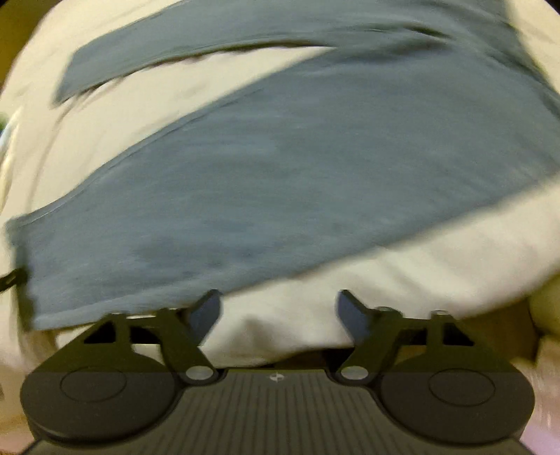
Please tell me the depth of point (355, 47) as seen from the camera. No need to be exact.
23 centimeters
distance from point (385, 225) to point (339, 245)? No need to be exact.
4 centimeters
What distance is point (162, 205) from the camera at? No need to be exact.
23 centimeters
Tell me the distance from the camera to point (451, 385). No need to be exact.
5 centimeters
Camera-to-point (385, 225) range? No need to be exact.
21 centimeters
please estimate depth for point (163, 288)
No need to be exact.
22 centimeters
